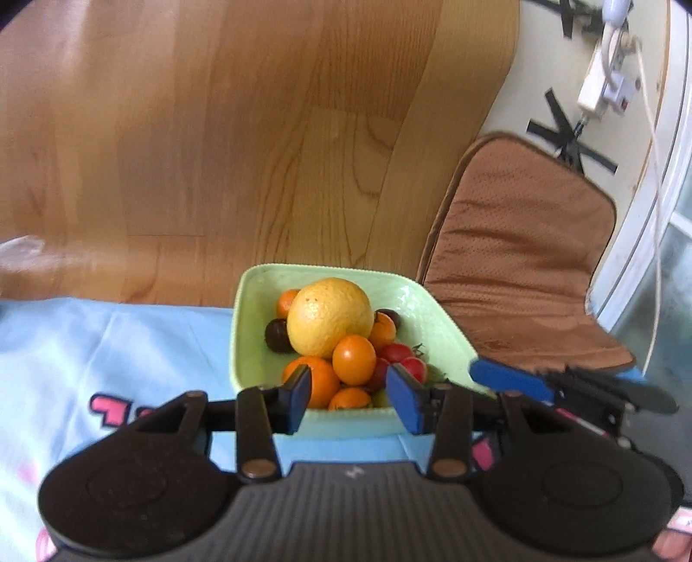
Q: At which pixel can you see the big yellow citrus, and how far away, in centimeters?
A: x=329, y=322, 20.9 centimetres
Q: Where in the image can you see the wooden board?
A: x=216, y=151
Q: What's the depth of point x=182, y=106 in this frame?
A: It's 20.9 centimetres away.
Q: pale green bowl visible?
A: Yes
